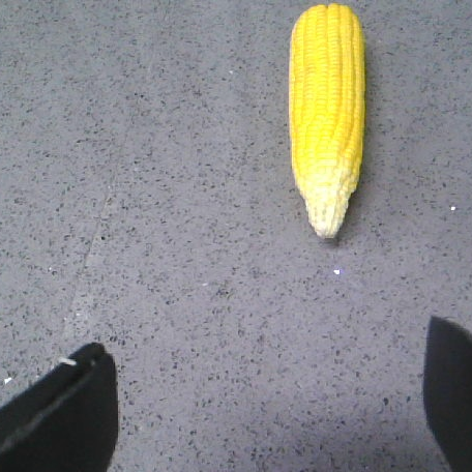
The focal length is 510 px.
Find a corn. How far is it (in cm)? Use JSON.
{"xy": [327, 108], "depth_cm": 30.6}
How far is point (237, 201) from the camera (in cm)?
32.6
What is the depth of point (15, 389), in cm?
26.5
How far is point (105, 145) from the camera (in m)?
0.352
